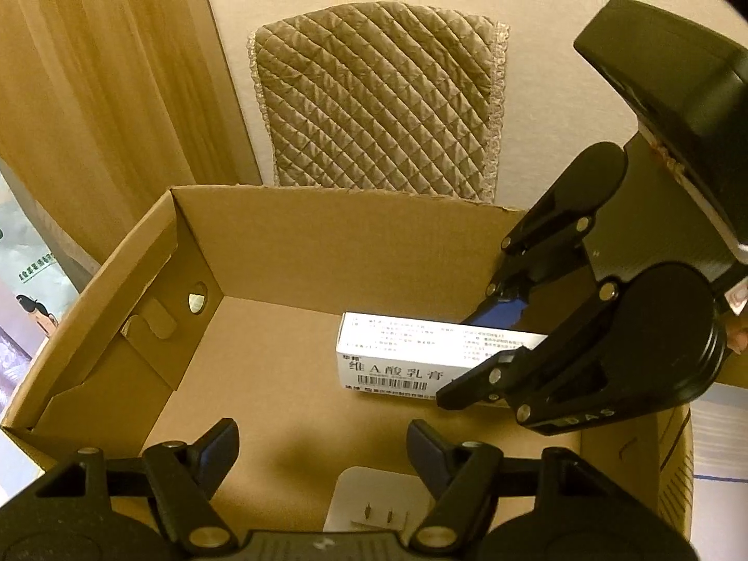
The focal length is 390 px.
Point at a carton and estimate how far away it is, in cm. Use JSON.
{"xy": [401, 364], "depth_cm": 18.6}
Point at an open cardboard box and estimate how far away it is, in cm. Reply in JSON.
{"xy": [281, 245], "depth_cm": 27.9}
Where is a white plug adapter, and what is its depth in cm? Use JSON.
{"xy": [375, 502], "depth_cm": 20.4}
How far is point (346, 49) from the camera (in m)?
0.482
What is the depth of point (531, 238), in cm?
16.8
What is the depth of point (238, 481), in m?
0.256
